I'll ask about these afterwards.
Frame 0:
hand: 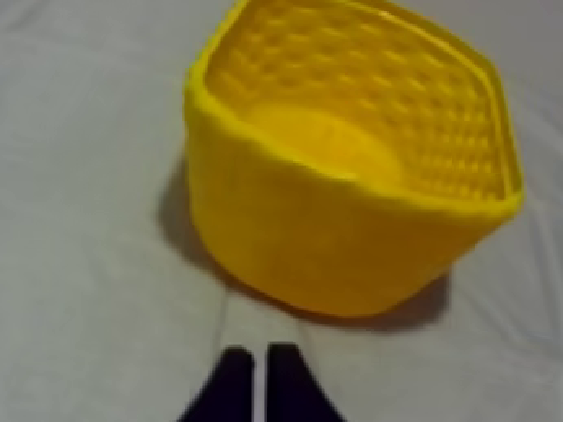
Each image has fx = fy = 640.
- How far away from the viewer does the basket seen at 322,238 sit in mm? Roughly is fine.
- Around 293 mm
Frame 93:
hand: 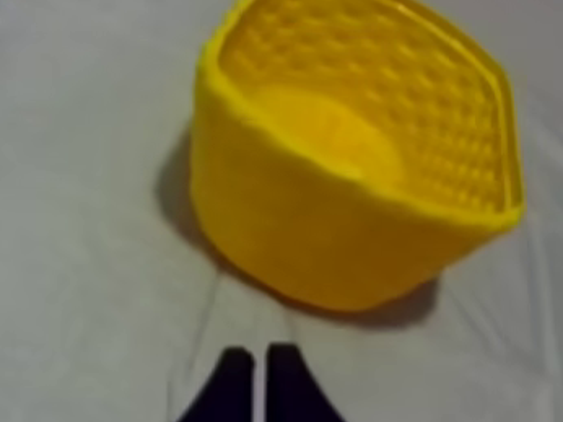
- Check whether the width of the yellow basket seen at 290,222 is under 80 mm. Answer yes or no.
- No
